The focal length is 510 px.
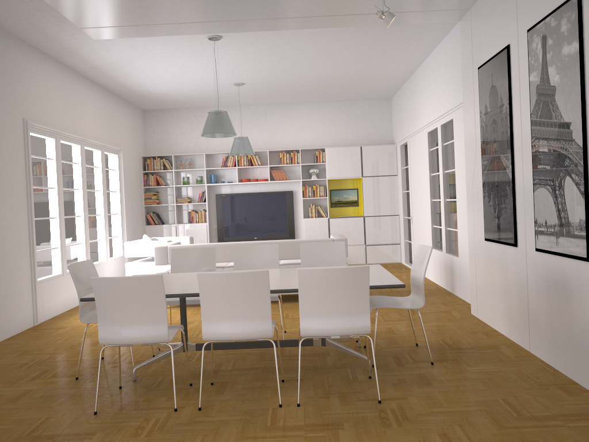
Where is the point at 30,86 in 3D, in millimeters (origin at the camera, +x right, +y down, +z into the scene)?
(-3302, -1544, 6371)

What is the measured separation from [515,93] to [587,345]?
7.03ft

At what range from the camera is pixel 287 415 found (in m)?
3.26

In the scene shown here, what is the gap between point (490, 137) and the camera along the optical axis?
16.2 feet

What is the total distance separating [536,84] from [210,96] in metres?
7.09

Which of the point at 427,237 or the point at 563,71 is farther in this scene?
the point at 427,237

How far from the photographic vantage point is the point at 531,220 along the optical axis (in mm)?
4198

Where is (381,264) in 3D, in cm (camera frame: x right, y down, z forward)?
(180, 112, 1058)

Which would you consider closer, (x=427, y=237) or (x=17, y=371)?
(x=17, y=371)

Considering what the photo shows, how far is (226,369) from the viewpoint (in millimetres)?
4240

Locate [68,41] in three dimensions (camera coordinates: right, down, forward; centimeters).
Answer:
(-282, -211, 637)

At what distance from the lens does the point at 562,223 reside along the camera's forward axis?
3657 millimetres

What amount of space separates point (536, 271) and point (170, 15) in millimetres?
4215

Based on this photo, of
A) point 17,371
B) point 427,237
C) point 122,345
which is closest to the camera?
point 122,345

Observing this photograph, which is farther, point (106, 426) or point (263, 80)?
point (263, 80)

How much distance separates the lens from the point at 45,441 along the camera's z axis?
10.00 ft

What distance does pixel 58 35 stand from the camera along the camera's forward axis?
6.17 metres

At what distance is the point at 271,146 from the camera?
11.1 metres

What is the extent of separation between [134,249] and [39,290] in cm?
206

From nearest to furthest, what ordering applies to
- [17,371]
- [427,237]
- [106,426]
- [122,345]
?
[106,426], [122,345], [17,371], [427,237]

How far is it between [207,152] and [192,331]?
20.0 ft

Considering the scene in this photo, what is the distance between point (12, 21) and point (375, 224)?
7.36m

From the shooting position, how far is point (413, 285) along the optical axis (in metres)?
4.54
